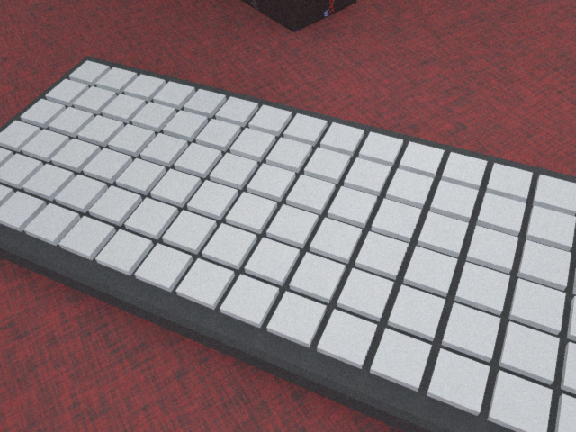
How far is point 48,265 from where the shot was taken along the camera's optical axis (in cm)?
20.5

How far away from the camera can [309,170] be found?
0.741 feet

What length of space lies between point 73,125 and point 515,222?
211mm

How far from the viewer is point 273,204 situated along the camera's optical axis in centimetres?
21.4

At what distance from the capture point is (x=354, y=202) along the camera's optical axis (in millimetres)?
212

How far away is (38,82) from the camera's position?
31.1cm

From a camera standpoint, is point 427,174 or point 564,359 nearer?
point 564,359

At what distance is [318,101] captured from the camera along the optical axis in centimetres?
28.5

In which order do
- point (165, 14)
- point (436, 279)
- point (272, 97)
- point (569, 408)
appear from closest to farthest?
1. point (569, 408)
2. point (436, 279)
3. point (272, 97)
4. point (165, 14)

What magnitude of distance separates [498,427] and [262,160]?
0.470 ft

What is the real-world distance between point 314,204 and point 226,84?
12.3 centimetres

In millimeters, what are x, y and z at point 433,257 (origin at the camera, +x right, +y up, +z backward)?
(55, -16, -193)

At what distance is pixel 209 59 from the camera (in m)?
0.317

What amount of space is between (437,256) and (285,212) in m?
0.063

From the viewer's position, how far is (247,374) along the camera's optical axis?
185mm

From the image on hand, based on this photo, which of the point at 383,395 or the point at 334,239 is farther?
the point at 334,239

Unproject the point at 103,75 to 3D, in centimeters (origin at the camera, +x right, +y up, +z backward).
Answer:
(-10.4, 7.9, -28.6)
